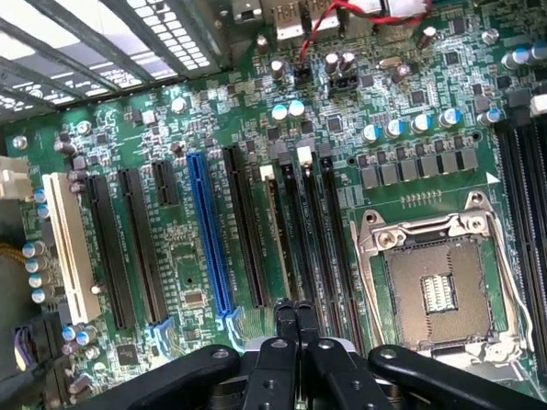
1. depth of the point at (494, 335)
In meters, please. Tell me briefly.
Seen from the camera, the point at (494, 335) lies at a depth of 0.192 m.
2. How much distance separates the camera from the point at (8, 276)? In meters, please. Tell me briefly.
From the viewpoint of this photo, the point at (8, 276) is 0.203 m away.
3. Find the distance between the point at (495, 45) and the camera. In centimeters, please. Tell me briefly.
The point at (495, 45) lies at roughly 19.3 cm from the camera.
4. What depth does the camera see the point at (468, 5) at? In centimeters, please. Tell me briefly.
Along the camera's viewing axis, the point at (468, 5) is 19.4 cm out.
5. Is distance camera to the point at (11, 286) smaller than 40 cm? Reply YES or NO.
YES
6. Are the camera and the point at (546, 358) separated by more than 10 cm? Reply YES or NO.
YES
